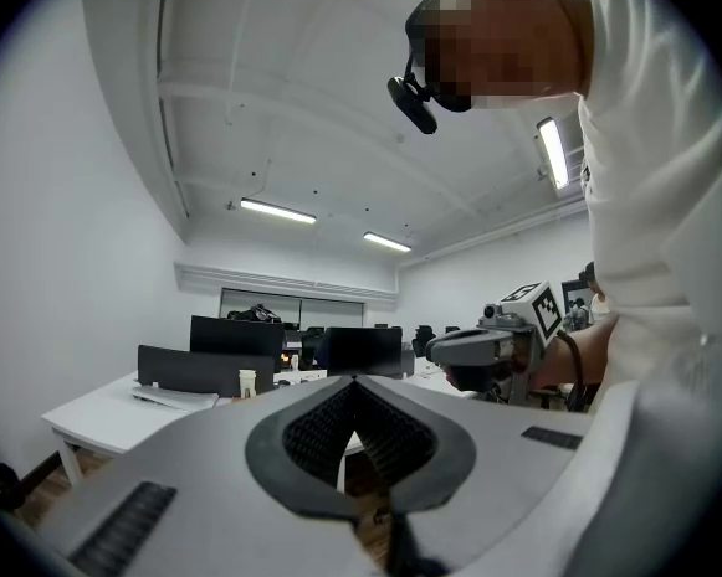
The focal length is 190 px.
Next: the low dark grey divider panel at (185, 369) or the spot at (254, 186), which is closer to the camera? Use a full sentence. Between the low dark grey divider panel at (185, 369) and the spot at (254, 186), the one that comes first in depth is the low dark grey divider panel at (185, 369).
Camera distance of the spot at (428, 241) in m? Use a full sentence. The z-distance from the camera to the spot at (428, 241) is 4.6 m.
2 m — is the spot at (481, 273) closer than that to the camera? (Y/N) N
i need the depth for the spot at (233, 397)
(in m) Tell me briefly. The spot at (233, 397) sits 0.9 m from the camera.
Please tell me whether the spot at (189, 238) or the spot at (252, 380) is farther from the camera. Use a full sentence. Given the spot at (189, 238) and the spot at (252, 380), the farther one from the lens is the spot at (189, 238).
